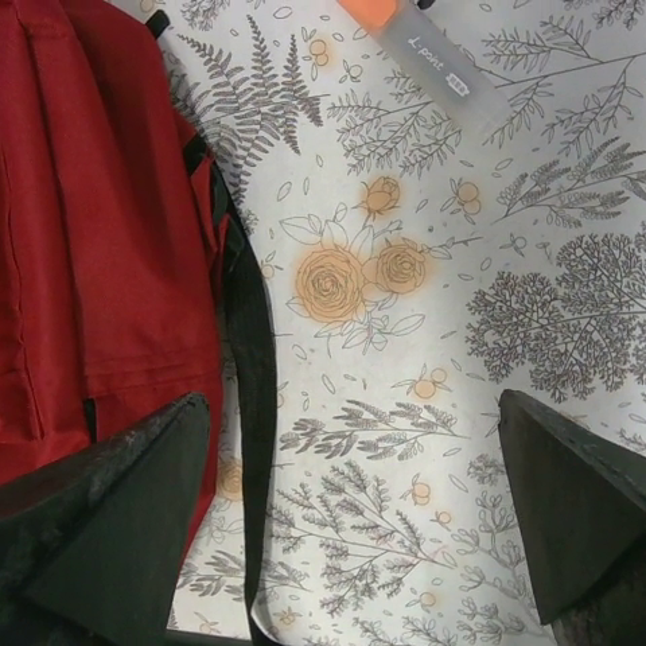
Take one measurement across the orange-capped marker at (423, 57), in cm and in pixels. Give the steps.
Physical size ~ 2.6 cm
Edges: (407, 74), (446, 36)
Apparent size = sqrt((446 - 407)**2 + (74 - 36)**2) = 54 px
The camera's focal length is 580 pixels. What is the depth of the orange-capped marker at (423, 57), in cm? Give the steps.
Distance from the camera = focal length * physical size / apparent size = 580 * 2.6 / 54 = 27.9 cm
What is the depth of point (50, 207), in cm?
26.8
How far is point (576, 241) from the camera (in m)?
0.29
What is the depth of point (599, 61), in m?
0.27
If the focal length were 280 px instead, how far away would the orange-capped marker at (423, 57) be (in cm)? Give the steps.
Distance from the camera = focal length * physical size / apparent size = 280 * 2.6 / 54 = 13.5 cm
